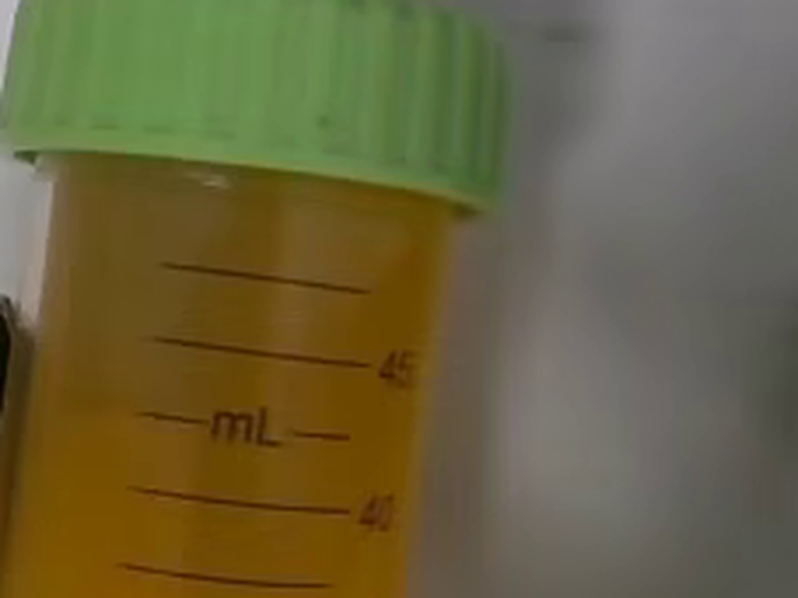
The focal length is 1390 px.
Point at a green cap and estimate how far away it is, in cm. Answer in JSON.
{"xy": [250, 82], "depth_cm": 9.0}
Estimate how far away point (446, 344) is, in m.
0.112
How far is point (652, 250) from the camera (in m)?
0.111
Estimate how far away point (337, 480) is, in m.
0.092
